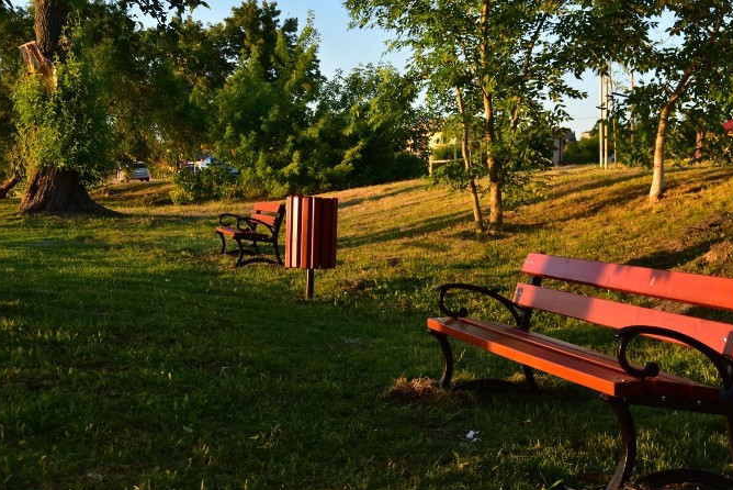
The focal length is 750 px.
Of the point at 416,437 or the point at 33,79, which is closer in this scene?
the point at 416,437

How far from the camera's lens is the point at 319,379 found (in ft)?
17.6

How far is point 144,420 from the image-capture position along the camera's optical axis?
4.03m

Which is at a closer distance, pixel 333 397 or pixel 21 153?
pixel 333 397

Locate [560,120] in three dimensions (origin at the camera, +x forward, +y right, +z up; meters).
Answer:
(11.97, 3.16, 2.03)

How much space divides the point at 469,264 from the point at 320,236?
270 centimetres

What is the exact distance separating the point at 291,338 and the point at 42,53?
17.4 metres

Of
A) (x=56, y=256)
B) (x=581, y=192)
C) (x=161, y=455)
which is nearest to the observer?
(x=161, y=455)

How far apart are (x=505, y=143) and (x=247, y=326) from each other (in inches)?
261

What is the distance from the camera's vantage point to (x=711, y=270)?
8.41m

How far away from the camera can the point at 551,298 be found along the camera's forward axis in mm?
4943

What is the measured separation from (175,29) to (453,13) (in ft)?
20.2

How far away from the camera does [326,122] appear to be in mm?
30918

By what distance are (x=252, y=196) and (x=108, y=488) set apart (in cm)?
2985

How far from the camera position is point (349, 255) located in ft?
41.6

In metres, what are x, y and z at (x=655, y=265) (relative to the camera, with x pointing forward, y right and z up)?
(9.48, 3.74, -0.26)

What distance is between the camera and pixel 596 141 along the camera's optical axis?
3277 centimetres

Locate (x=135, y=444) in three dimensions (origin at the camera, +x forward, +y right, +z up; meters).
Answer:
(3.66, -1.10, -0.95)

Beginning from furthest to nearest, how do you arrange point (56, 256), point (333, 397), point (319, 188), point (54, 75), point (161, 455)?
point (319, 188) → point (54, 75) → point (56, 256) → point (333, 397) → point (161, 455)

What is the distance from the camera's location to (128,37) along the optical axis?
7.10 m

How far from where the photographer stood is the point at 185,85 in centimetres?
3321

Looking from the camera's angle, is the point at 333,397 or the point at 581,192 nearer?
the point at 333,397

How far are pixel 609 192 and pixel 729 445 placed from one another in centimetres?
1127
